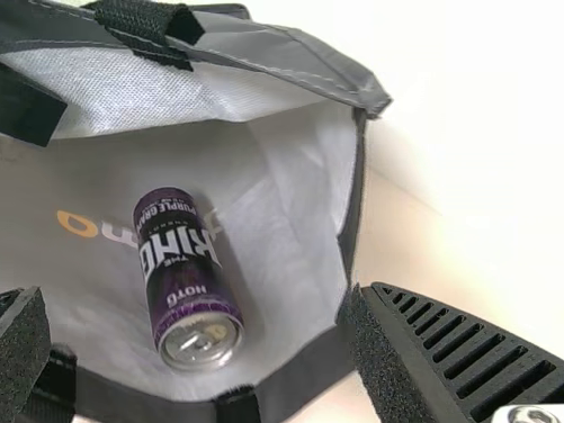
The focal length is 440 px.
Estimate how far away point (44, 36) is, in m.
0.19
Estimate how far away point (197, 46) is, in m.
0.18
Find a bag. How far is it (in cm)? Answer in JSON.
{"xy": [208, 101], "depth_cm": 20.5}
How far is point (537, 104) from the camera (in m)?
0.30
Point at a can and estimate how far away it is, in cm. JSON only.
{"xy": [196, 317], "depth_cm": 26.0}
